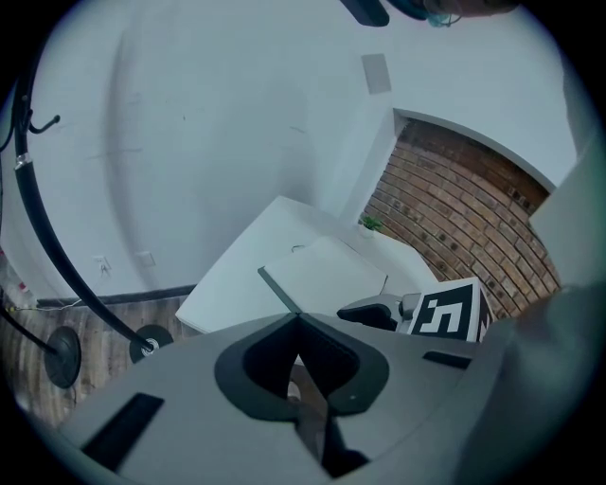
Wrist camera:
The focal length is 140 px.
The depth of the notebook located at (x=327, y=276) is 0.311 m.
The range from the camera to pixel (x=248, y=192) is 0.640 m.
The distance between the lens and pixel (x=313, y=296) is 0.254 m.
